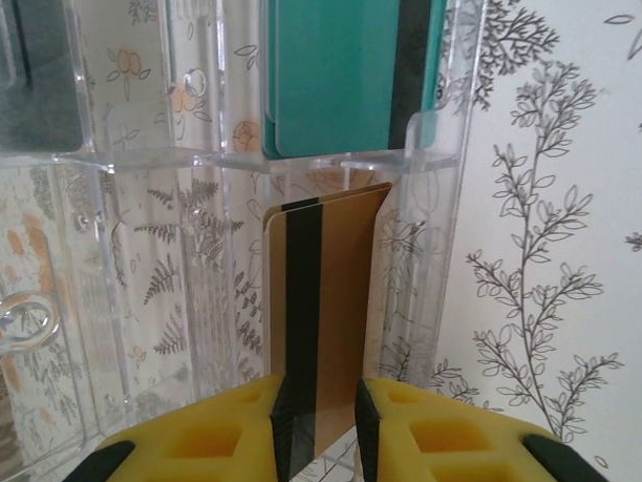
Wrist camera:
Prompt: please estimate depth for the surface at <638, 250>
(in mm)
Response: 102mm.

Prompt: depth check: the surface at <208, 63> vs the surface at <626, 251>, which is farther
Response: The surface at <208, 63>.

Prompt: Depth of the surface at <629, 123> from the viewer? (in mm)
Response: 97mm.

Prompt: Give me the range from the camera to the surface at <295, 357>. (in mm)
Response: 108mm.

